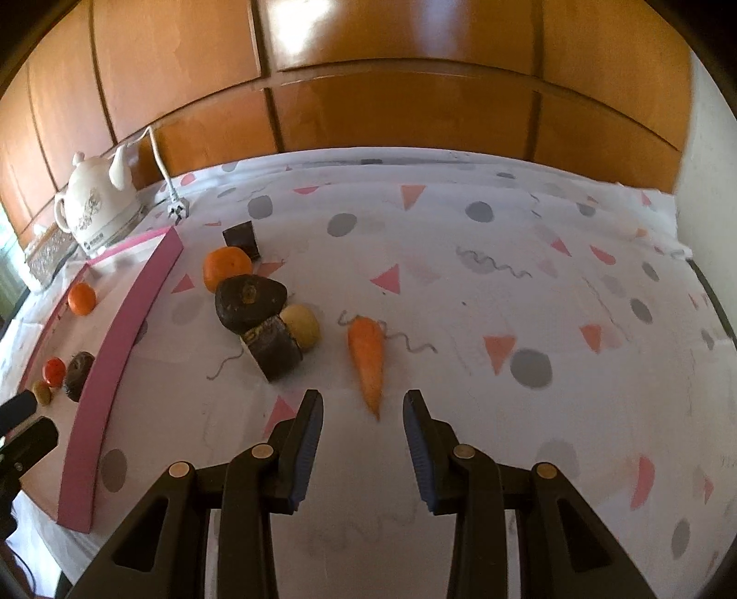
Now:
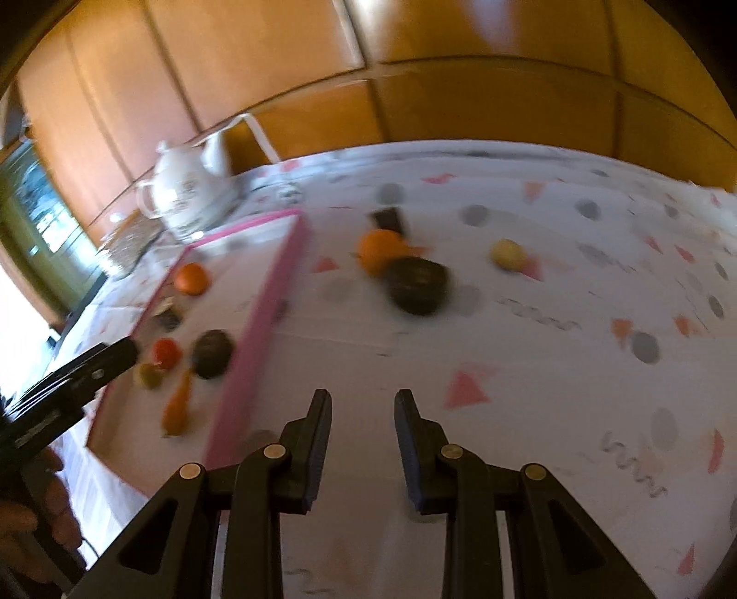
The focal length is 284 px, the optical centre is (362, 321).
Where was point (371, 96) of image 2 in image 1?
[268, 105]
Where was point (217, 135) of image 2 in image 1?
[122, 149]
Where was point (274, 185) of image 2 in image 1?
[169, 201]
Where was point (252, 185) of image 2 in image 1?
[156, 199]
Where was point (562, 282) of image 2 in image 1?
[425, 294]
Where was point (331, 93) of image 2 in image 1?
[231, 104]
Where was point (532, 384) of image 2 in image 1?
[361, 415]
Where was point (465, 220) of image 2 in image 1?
[330, 230]
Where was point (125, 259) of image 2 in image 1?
[44, 273]
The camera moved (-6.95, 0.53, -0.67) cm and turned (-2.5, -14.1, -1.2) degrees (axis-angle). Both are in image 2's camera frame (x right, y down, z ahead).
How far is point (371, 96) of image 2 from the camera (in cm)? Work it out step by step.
Match in image 1: (268, 105)
Lens distortion: too large to triangulate
Depth ≈ 33.4 cm
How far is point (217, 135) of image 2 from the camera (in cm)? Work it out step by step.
Match in image 1: (122, 149)
Lens distortion: too large to triangulate
Depth ≈ 34.5 cm
